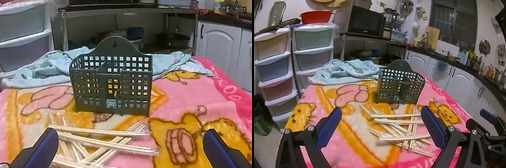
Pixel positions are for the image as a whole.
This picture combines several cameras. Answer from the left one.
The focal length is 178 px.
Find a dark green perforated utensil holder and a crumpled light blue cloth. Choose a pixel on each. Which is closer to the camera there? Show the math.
Dark green perforated utensil holder: pixel (111, 83), depth ~ 37.1 cm
Crumpled light blue cloth: pixel (52, 64), depth ~ 59.0 cm
Compare the depths: 37.1 < 59.0
Answer: dark green perforated utensil holder
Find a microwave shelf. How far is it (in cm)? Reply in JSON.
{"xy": [113, 13], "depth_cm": 94.5}
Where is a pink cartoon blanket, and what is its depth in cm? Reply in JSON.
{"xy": [225, 123], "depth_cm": 35.4}
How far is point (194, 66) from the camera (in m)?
0.669
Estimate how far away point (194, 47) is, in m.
1.548
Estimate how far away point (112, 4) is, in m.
0.933
